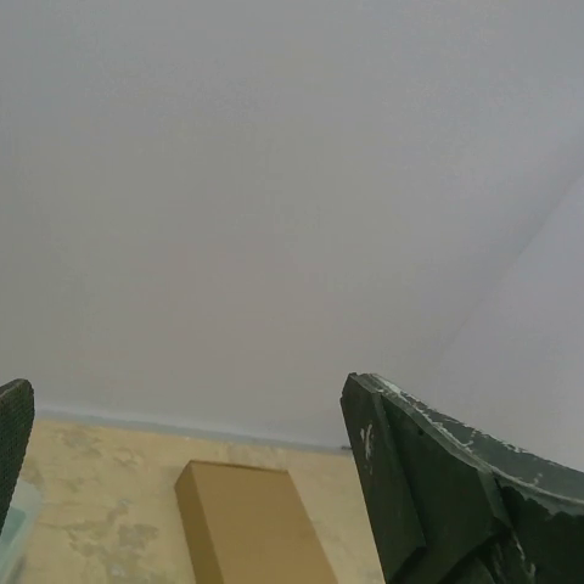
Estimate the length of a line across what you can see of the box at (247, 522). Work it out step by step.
Real span ≈ 18.9 cm
Endpoints: (183, 522), (310, 522)
Apparent span = 310 − 183 = 127 px
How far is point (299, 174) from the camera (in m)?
0.72
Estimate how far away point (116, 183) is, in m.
0.65
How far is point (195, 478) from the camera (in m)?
0.73
